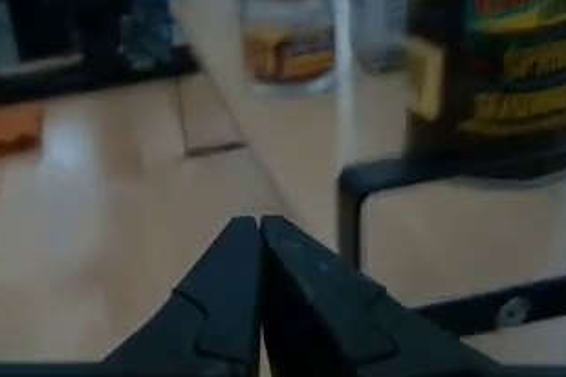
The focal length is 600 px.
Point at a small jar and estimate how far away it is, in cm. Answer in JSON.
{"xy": [288, 19], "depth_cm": 24.5}
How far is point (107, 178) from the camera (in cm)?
52.8
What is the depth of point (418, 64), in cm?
17.9
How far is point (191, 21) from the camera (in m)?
0.401
